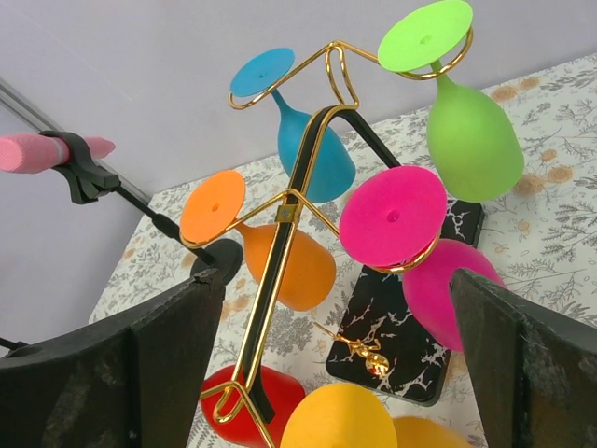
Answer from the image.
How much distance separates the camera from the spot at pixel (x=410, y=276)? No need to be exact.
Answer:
31 cm
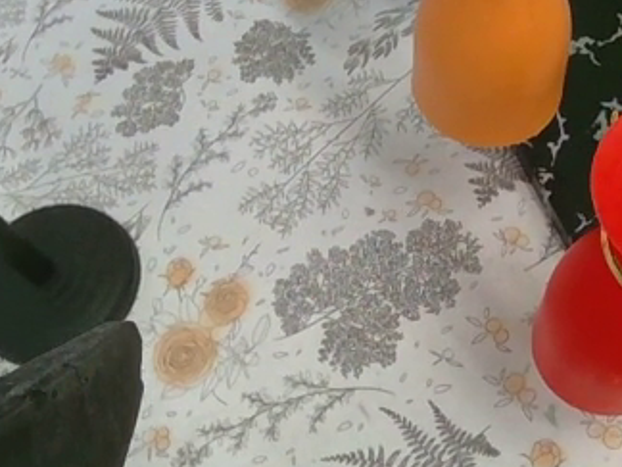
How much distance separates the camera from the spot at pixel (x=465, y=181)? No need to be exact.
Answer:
53 cm
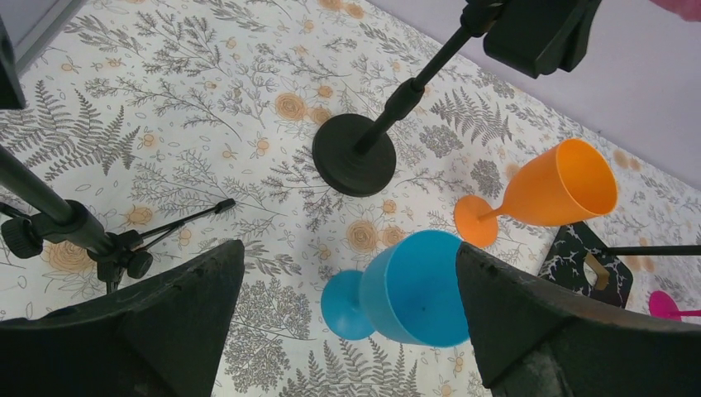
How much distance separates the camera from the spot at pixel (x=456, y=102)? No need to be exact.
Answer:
56 cm
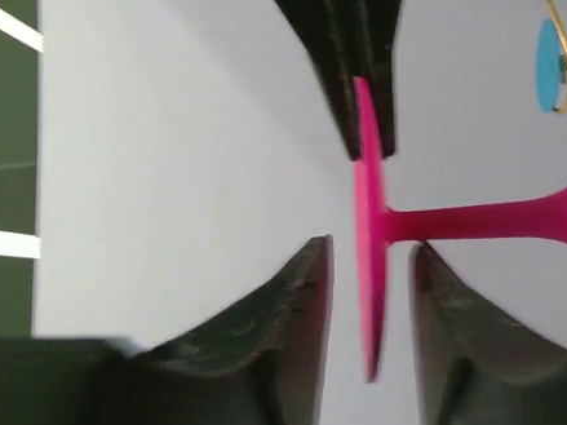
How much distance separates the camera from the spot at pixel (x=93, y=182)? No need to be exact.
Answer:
80 cm
